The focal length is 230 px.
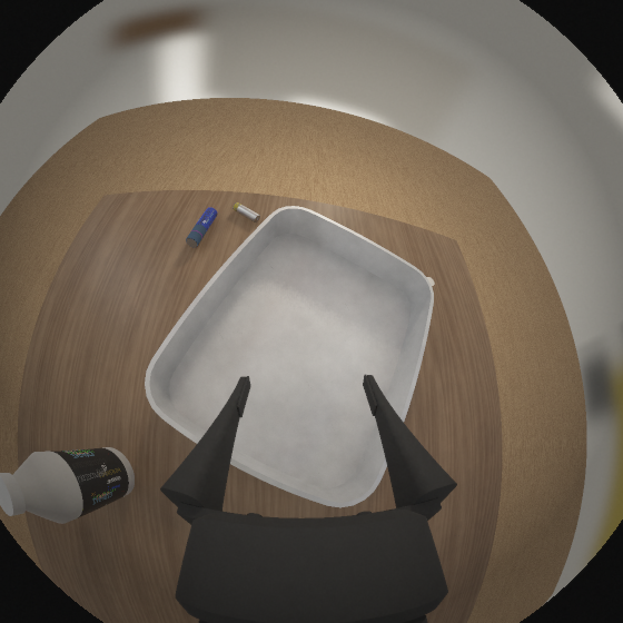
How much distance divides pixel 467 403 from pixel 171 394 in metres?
0.409

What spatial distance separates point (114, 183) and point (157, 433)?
243.3cm

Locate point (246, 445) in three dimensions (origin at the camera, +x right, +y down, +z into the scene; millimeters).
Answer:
(-69, 142, 212)

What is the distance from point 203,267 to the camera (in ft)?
0.963

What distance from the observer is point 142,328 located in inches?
9.42

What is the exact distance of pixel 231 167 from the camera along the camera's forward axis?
5.455 ft

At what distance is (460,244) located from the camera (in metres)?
1.875

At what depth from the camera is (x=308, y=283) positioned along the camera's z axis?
31.3cm

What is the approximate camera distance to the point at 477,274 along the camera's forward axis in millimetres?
1749

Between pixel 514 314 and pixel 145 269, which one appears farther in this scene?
pixel 514 314

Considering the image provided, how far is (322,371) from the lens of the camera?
0.870 ft

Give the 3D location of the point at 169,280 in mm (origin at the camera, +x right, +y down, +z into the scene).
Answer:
(-193, -42, 274)

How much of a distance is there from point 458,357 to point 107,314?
0.529 m

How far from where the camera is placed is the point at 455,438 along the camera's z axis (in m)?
0.259

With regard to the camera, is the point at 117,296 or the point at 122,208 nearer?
the point at 117,296

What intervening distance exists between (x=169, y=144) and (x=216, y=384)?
2.831 meters

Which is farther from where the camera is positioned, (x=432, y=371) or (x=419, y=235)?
(x=419, y=235)

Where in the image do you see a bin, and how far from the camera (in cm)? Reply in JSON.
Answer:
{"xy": [299, 354], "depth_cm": 26.9}

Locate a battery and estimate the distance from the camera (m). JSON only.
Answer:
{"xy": [201, 227], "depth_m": 0.299}
